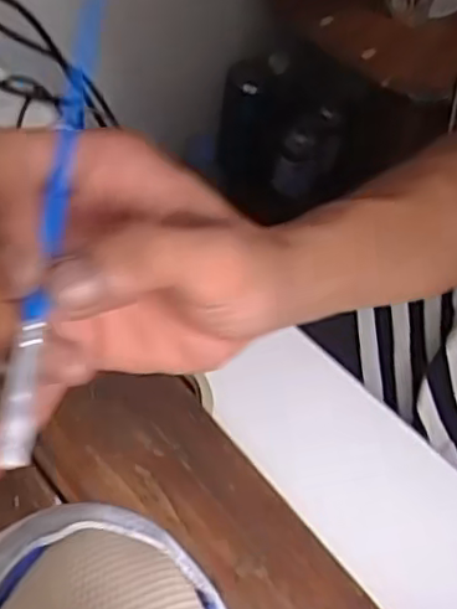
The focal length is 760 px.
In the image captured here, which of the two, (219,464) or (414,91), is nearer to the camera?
(219,464)

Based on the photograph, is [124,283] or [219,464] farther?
[219,464]

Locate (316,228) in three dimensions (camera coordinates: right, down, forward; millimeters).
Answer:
(35, -30, 321)

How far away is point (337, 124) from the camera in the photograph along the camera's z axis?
1212 mm

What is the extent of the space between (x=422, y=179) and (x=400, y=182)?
0.042ft

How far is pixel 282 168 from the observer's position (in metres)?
1.198

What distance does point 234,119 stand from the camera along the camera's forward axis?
114.7cm

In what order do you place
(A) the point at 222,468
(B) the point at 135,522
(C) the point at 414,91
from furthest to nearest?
(C) the point at 414,91 → (A) the point at 222,468 → (B) the point at 135,522

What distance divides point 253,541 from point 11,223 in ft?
0.744

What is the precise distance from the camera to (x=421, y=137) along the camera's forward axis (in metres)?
1.278

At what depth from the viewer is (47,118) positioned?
1.888 feet

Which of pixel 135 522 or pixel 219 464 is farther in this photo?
pixel 219 464

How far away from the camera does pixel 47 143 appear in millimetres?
237

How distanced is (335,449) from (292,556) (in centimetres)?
10.5

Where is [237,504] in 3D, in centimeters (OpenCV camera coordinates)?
(0.5, 10.2, 38.1)

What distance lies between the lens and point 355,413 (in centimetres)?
46.5

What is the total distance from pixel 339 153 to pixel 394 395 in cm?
75.2

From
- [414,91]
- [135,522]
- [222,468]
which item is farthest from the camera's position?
[414,91]

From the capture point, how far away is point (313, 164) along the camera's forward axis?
1218mm

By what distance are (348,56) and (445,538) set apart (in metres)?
0.602

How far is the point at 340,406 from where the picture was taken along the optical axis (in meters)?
0.465

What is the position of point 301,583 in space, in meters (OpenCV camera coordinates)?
(0.036, 0.136, 0.362)

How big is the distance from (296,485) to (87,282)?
11.36 inches
